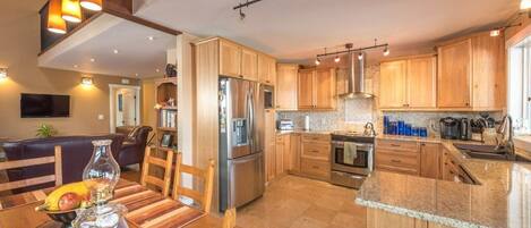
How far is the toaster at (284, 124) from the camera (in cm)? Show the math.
Endpoints: (276, 124), (293, 124)
Real span ≈ 36.5 cm
Span in pixels = 293 − 276 = 17 px
Focal length ≈ 230 px
Distance = focal length × real span / span in pixels = 230 × 36.5 / 17 = 493.8 cm
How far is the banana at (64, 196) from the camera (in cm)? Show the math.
Endpoints: (35, 208), (90, 196)
Real span ≈ 25.8 cm
Span in pixels = √((90 − 35)² + (208 − 196)²) = 56 px
Distance = focal length × real span / span in pixels = 230 × 25.8 / 56 = 106.0 cm
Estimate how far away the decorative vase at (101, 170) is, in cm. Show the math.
Endpoints: (92, 140), (109, 200)
Real span ≈ 30.1 cm
Span in pixels = √((109 − 92)² + (200 − 140)²) = 62 px
Distance = focal length × real span / span in pixels = 230 × 30.1 / 62 = 111.7 cm
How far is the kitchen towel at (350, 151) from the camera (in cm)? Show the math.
Endpoints: (350, 142), (349, 164)
Real span ≈ 38.3 cm
Span in pixels = √((350 − 349)² + (164 − 142)²) = 22 px
Distance = focal length × real span / span in pixels = 230 × 38.3 / 22 = 400.4 cm
